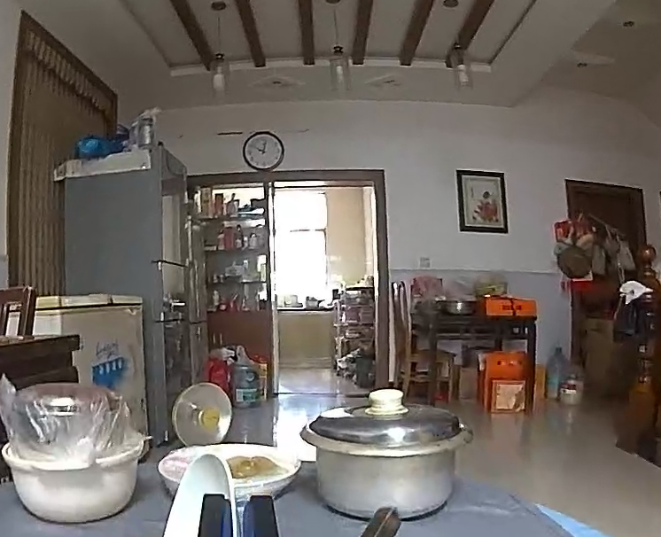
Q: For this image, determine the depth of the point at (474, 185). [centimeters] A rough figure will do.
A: 498
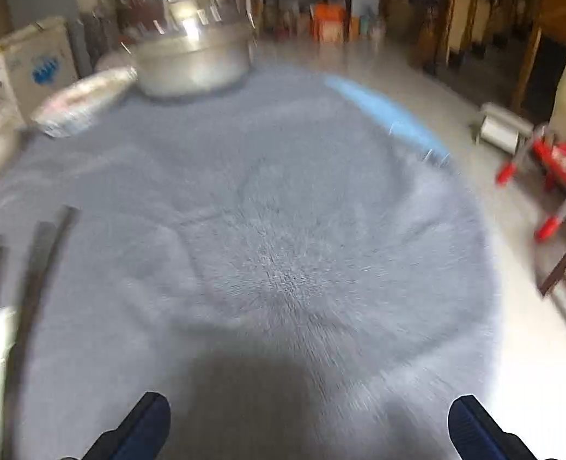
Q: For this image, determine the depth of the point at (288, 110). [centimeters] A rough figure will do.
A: 42
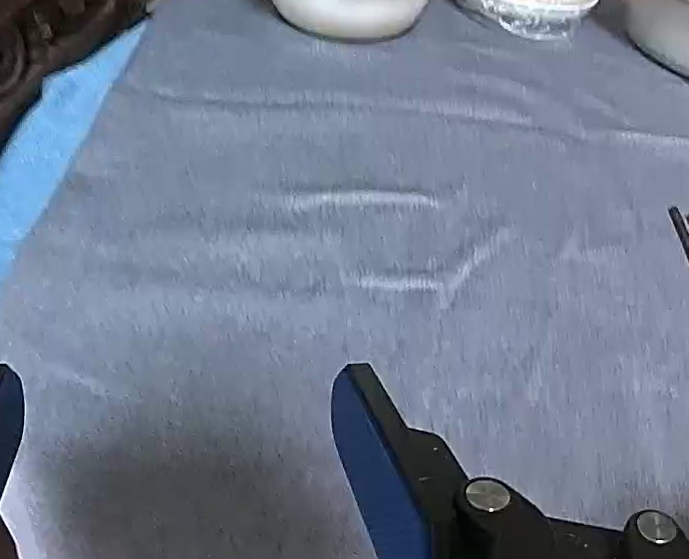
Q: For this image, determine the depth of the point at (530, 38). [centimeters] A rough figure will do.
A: 56
